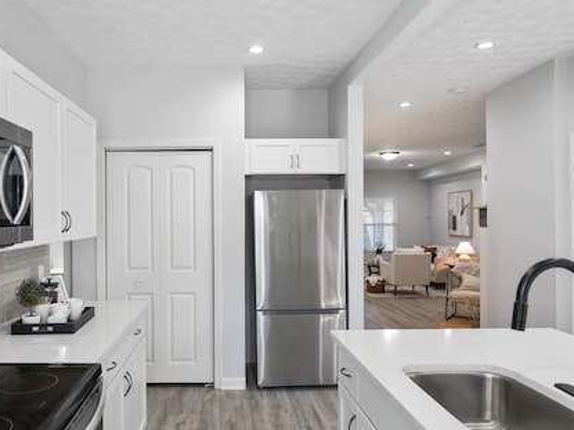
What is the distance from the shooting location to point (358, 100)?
3.68m

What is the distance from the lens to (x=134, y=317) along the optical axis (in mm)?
2286

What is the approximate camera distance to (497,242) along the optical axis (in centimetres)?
447

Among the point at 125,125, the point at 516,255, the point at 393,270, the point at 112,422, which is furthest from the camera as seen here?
the point at 393,270

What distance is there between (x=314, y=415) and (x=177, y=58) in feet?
9.13

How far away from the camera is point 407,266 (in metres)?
8.42

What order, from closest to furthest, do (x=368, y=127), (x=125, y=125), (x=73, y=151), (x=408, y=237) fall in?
(x=73, y=151), (x=125, y=125), (x=368, y=127), (x=408, y=237)

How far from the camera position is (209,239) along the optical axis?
3452 mm

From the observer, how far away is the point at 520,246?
162 inches

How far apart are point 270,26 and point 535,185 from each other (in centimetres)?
261

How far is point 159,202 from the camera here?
3388mm

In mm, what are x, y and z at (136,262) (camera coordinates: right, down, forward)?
(-1217, 379, 3355)

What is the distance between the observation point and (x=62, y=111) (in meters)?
2.17

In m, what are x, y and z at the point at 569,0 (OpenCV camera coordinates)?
(1.54, -1.19, 2.69)

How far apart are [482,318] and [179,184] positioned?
136 inches

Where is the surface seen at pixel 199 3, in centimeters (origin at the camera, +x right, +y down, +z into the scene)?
(-50, -119, 242)

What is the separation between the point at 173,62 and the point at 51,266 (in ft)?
5.80

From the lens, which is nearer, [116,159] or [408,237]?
[116,159]

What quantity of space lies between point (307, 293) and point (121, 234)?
1570 millimetres

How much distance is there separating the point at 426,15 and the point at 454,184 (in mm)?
8768

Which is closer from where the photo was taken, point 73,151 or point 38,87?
point 38,87

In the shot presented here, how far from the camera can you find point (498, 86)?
174 inches
